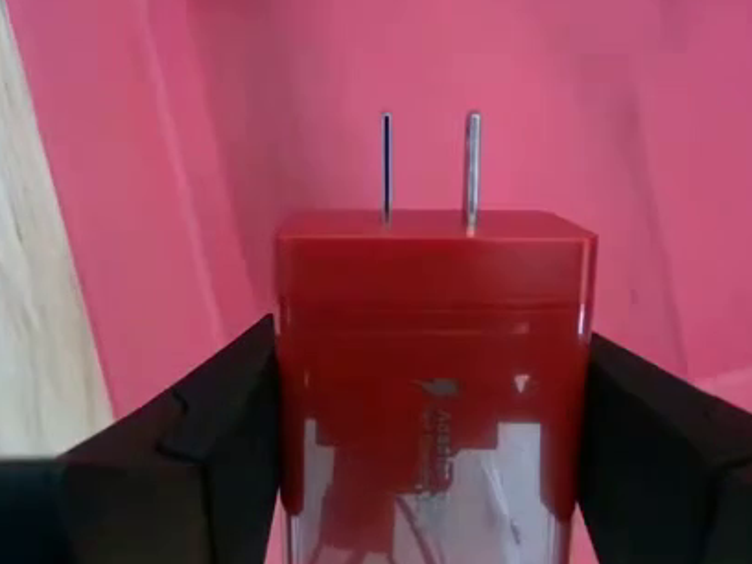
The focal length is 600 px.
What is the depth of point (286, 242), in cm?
8.1
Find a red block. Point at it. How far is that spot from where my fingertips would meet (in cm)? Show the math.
Where the fingertips would meet: at (421, 342), depth ≈ 10.9 cm
Red block: at (432, 305), depth ≈ 8.0 cm
Forward = object depth - fingertip depth = 8.0 - 10.9 = -2.9 cm
Right of the fingertips ≈ -0.1 cm
Down from the fingertips ≈ -1.0 cm
Distance = √(forward² + right² + down²) = √((-2.9)² + (-0.1)² + (-1.0)²) = 3.1 cm
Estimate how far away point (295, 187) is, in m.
0.182
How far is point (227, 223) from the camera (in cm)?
18.2
